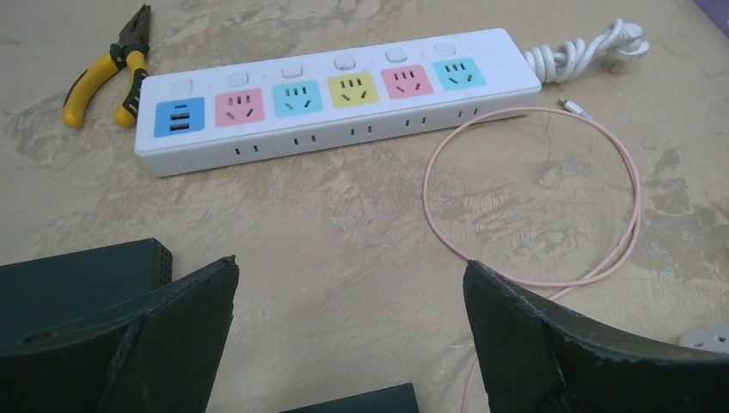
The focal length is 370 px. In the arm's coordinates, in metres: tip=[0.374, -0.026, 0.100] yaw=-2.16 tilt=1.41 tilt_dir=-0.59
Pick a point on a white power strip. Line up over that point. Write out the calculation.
White power strip: at (339, 100)
Going straight down, the gripper lands at: (358, 326)
Offset right in the picture ~ -0.013 m
Offset up in the picture ~ 0.153 m
Picture right, in the arm's axes = (cos(yaw), sin(yaw)) = (cos(-2.16), sin(-2.16)) = (-0.556, -0.831)
Picture up, in the arm's axes = (-sin(yaw), cos(yaw)) = (0.831, -0.556)
Move = offset right * picture right + offset up * picture up = -0.013 * (-0.556, -0.831) + 0.153 * (0.831, -0.556) = (0.134, -0.074) m
Target = tip + move = (0.374, -0.026) + (0.134, -0.074) = (0.508, -0.100) m
Length of the move = sqrt(0.134**2 + (-0.074)**2) = 0.153 m
Lined up already (within 0.02 m)? 0.153 >= 0.02, so no
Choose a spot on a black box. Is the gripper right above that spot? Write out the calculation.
Black box: at (77, 275)
Going straight down, the gripper lands at: (358, 326)
Offset right in the picture ~ -0.157 m
Offset up in the picture ~ 0.020 m
Picture right, in the arm's axes = (cos(yaw), sin(yaw)) = (cos(-2.16), sin(-2.16)) = (-0.556, -0.831)
Picture up, in the arm's axes = (-sin(yaw), cos(yaw)) = (0.831, -0.556)
Move = offset right * picture right + offset up * picture up = -0.157 * (-0.556, -0.831) + 0.020 * (0.831, -0.556) = (0.104, 0.119) m
Target = tip + move = (0.374, -0.026) + (0.104, 0.119) = (0.478, 0.093) m
Length of the move = sqrt(0.104**2 + 0.119**2) = 0.158 m
Lined up (within 0.02 m)? 0.158 >= 0.02, so no
